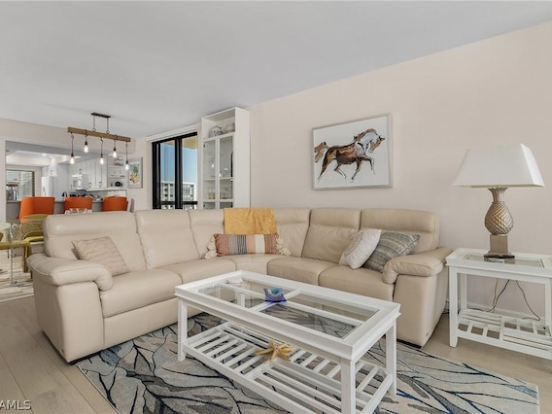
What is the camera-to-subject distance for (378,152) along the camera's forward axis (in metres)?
3.17

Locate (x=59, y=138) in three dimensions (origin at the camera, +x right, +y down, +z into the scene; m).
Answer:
(-3.98, -1.26, 5.53)

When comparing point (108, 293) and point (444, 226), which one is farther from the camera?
point (444, 226)

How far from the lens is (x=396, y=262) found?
2.12 metres

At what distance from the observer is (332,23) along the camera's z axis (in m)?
2.35

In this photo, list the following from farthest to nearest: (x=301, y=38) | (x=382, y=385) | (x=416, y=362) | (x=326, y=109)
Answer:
(x=326, y=109), (x=301, y=38), (x=416, y=362), (x=382, y=385)

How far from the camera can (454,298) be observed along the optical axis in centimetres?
209

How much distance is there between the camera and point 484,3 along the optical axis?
2.12 m

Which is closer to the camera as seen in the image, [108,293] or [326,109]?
[108,293]

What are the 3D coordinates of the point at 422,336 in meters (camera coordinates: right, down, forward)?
(0.98, 0.87, 2.04)

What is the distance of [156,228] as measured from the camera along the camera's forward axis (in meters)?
3.03

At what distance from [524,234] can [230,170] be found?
3329mm

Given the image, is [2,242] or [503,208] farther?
[2,242]

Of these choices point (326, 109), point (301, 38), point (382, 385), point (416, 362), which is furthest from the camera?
point (326, 109)

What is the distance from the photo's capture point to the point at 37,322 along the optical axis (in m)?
2.50

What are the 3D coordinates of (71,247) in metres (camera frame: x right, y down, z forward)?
(-1.62, 0.32, 2.38)

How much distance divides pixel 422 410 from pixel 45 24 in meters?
3.52

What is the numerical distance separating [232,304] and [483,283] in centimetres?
225

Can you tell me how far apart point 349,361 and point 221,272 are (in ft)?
5.93

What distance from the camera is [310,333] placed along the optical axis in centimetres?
130

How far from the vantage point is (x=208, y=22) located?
2.30m

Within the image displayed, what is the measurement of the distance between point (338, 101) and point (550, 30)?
5.93 feet

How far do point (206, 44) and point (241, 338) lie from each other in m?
2.39
